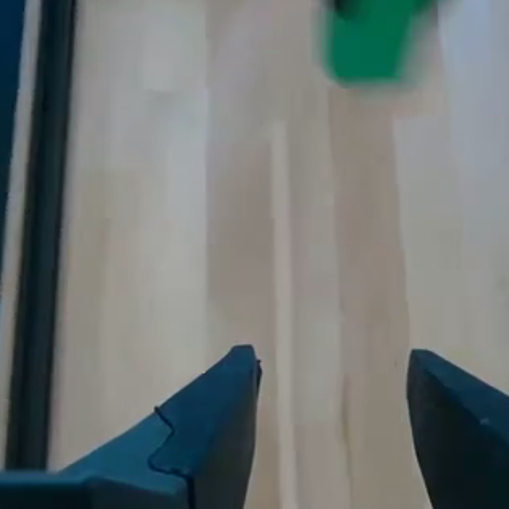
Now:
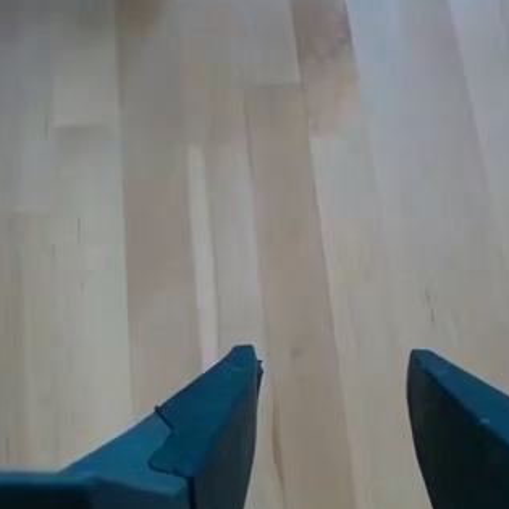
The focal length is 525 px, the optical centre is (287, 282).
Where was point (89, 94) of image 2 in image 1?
[177, 62]
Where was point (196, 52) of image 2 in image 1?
[282, 26]
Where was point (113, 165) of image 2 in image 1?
[198, 132]
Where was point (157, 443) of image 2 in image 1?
on the gripper
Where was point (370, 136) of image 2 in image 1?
[452, 118]
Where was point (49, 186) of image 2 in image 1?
[134, 149]
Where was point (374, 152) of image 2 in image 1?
[455, 134]
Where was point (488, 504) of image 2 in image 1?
on the gripper
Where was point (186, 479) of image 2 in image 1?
on the gripper
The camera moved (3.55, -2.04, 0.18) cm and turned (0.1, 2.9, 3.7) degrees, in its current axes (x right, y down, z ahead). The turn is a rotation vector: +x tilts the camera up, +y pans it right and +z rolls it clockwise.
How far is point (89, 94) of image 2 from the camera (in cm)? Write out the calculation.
Match in image 1: (177, 62)
Lens distortion: small
Corrected for the turn = (177, 62) rotated by (-0.1, -2.9, -3.7) degrees = (135, 69)
Parallax in x = 135 − 89 = 46 px
Pixels from centre = 135 − 287 = -152 px
Depth = (focal length × move right − pixels from centre × move ahead) / parallax = (525 × 3.55 − (-152) × 0.18) / 46 = (1863.75 − (-27.36)) / 46 = 1891.11 / 46 = 41.1 cm
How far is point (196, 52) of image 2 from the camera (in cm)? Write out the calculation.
Match in image 1: (282, 26)
Lens distortion: small
Corrected for the turn = (282, 26) rotated by (-0.1, -2.9, -3.7) degrees = (239, 28)
Parallax in x = 239 − 196 = 43 px
Pixels from centre = 239 − 287 = -48 px
Depth = (focal length × move right − pixels from centre × move ahead) / parallax = (525 × 3.55 − (-48) × 0.18) / 43 = (1863.75 − (-8.64)) / 43 = 1872.39 / 43 = 43.5 cm
